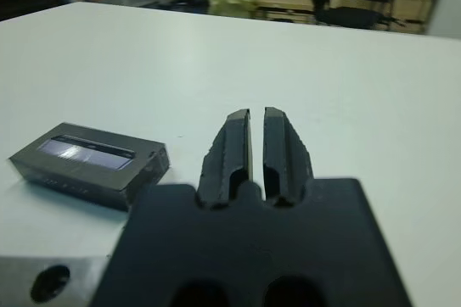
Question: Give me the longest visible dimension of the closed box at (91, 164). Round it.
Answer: Approx. 12 cm.

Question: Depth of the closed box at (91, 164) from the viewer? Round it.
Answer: Approx. 19 cm.

